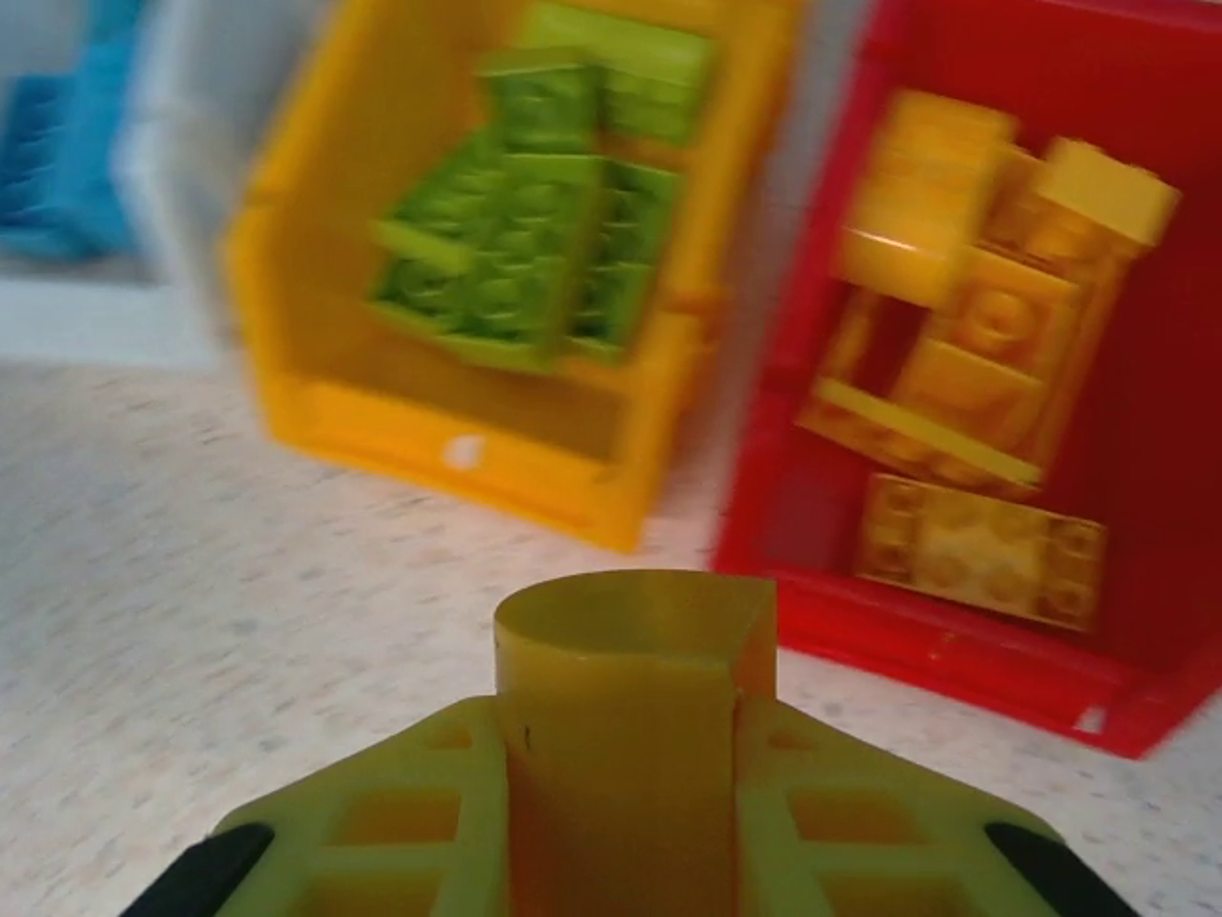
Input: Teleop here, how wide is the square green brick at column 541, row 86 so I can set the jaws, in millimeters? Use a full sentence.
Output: The breadth of the square green brick at column 541, row 86 is about 35 mm.
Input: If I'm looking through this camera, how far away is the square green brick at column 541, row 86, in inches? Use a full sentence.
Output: The square green brick at column 541, row 86 sits 9.1 in from the camera.
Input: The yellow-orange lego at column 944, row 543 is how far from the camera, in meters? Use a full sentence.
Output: The camera sees the yellow-orange lego at column 944, row 543 at a depth of 0.212 m.
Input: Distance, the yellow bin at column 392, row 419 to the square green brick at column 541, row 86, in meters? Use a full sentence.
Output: distance from the yellow bin at column 392, row 419 to the square green brick at column 541, row 86 is roughly 0.113 m
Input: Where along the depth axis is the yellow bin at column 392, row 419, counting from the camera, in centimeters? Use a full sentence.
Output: Relative to the camera, the yellow bin at column 392, row 419 sits at a depth of 21.1 cm.
